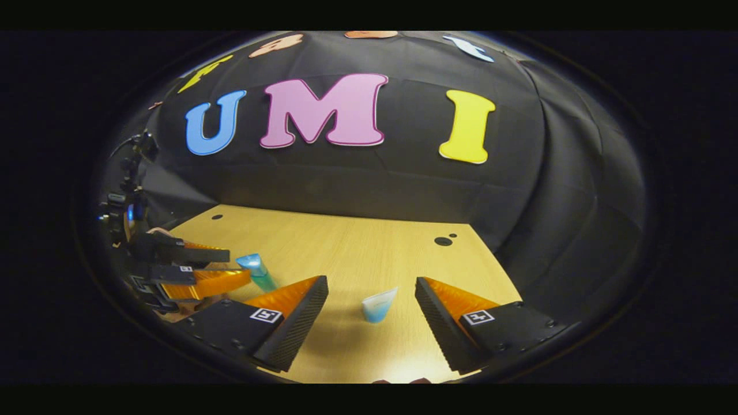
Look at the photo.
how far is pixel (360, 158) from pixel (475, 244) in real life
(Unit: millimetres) 486 millimetres
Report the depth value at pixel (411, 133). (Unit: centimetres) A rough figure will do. 42 centimetres
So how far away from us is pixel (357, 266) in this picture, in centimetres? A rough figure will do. 40 centimetres
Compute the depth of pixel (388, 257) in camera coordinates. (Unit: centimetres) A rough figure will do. 43 centimetres
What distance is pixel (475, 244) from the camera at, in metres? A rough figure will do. 0.50 metres
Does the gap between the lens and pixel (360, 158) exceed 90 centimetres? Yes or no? No
